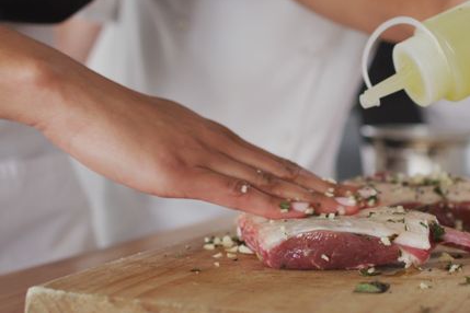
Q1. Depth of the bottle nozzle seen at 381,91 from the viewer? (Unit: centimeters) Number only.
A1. 83.7

